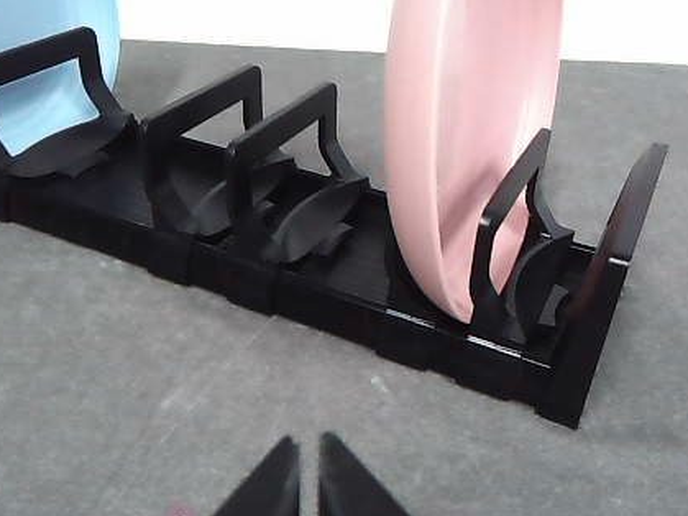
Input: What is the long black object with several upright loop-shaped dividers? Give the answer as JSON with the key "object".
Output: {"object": "dish rack"}
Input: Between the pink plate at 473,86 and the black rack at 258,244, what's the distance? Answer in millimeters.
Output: 125
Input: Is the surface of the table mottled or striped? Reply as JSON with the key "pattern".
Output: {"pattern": "mottled"}
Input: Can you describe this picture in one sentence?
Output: A black rack stands on a mottled grey surface, holding a pink plate upright near one end and a light blue dish at the other, with dark gripper tips at the bottom of the view.
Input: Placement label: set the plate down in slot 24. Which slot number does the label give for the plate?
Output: The label gives slot 24 for the plate.
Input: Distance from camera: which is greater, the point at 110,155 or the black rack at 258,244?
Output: point at 110,155
